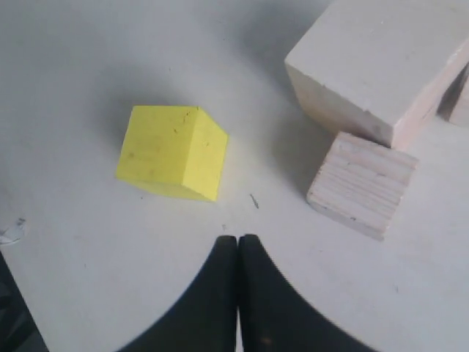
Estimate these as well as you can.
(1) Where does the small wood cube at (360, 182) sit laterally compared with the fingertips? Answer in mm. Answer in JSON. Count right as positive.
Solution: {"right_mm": 77}
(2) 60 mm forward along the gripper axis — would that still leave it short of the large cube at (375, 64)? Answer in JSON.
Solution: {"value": true}
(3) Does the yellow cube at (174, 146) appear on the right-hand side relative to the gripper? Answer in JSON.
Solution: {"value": false}
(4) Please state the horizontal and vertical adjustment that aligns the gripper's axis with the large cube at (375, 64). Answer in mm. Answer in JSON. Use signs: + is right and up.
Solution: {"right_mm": 81, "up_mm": 53}
